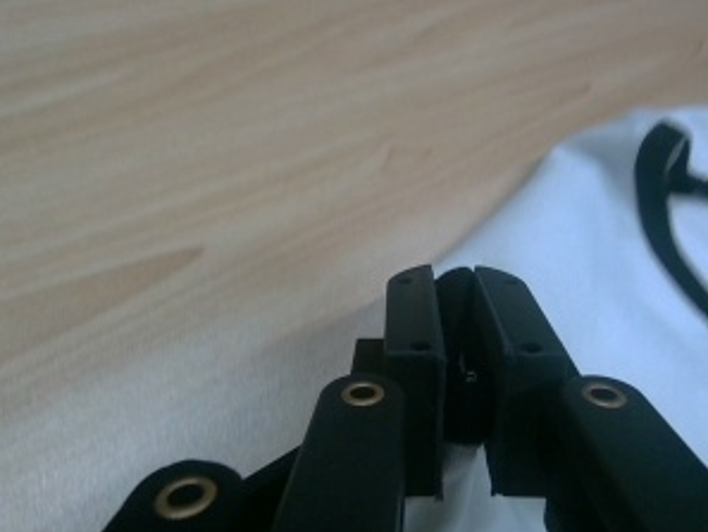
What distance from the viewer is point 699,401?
124mm

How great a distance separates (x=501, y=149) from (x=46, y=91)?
0.153m

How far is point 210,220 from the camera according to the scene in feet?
0.496

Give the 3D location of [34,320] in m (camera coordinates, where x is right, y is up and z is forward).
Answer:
(-0.075, -0.013, 0.128)

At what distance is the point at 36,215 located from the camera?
0.146 m

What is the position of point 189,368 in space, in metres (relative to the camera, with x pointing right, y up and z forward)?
(-0.038, -0.024, 0.125)

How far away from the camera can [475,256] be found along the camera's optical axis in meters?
0.137

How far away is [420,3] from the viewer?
238 millimetres

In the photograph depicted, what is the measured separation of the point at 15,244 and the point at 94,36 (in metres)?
0.095

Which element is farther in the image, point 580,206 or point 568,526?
point 580,206

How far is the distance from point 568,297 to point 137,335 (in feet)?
0.348

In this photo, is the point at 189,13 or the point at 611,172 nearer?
the point at 611,172

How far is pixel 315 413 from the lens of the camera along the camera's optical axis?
0.066 m

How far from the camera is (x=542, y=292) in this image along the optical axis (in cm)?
12.4

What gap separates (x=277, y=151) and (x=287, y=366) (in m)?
0.075

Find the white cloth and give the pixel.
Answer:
[611,256]

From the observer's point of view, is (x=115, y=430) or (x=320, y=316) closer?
(x=115, y=430)

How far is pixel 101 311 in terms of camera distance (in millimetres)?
132
